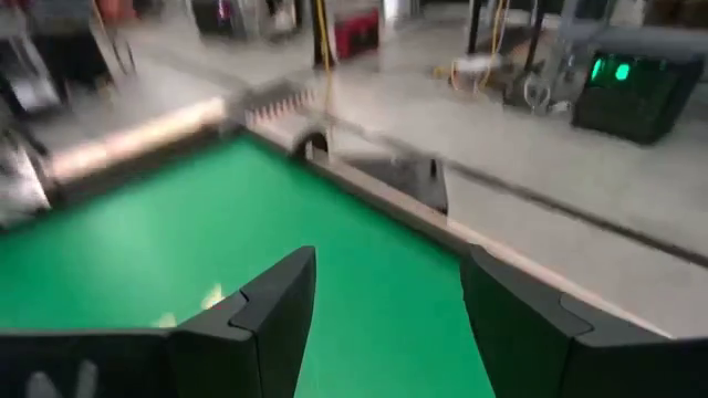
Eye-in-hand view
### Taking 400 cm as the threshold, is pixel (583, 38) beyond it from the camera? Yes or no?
no

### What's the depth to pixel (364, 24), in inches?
141.3 in

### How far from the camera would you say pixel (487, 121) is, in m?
2.707 m

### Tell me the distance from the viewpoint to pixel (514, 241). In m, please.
1.702 m

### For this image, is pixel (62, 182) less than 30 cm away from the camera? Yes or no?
no

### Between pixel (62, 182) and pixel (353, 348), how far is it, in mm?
451 mm

